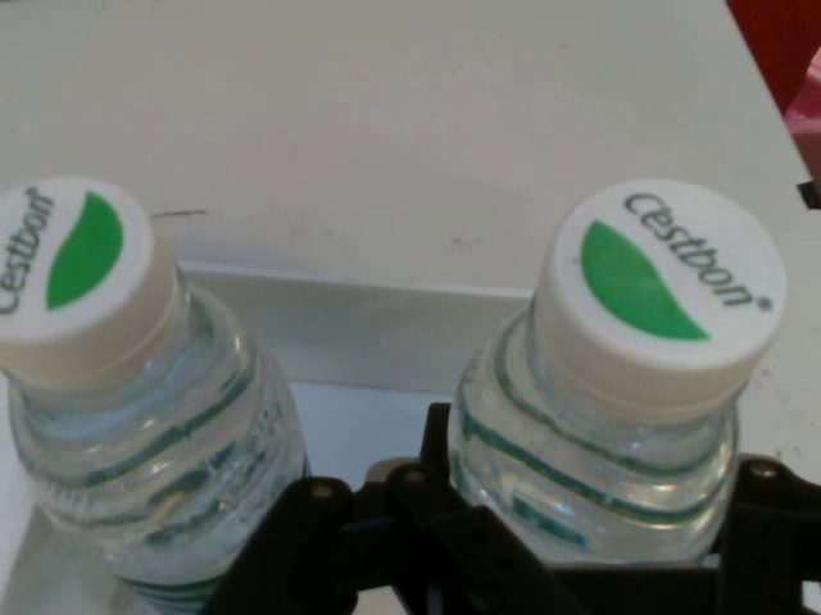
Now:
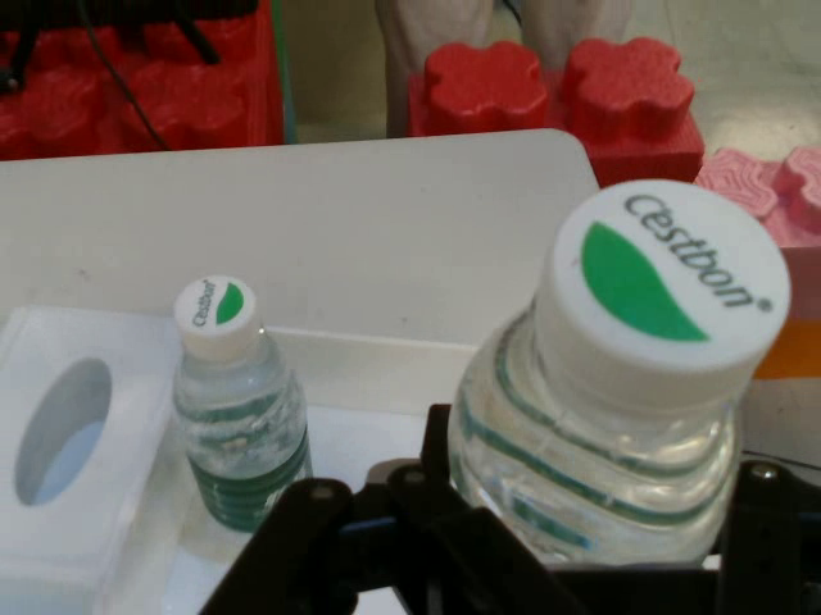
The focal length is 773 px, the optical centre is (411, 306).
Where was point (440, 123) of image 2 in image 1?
out of view
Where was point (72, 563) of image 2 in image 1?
out of view
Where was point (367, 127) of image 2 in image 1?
out of view
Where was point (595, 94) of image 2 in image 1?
out of view
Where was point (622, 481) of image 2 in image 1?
moved
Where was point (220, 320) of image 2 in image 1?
[60, 295]
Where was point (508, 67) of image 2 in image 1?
out of view
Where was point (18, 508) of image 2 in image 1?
out of view
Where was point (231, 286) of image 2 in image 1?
[93, 202]
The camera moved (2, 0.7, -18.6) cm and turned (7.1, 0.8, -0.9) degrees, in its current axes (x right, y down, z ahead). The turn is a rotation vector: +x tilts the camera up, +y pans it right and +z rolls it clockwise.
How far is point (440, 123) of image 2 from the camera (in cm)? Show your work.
Match in image 1: out of view, so can't triangulate
Depth ≈ 88.4 cm
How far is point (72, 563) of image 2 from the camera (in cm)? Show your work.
Match in image 1: out of view, so can't triangulate
Depth ≈ 35.8 cm
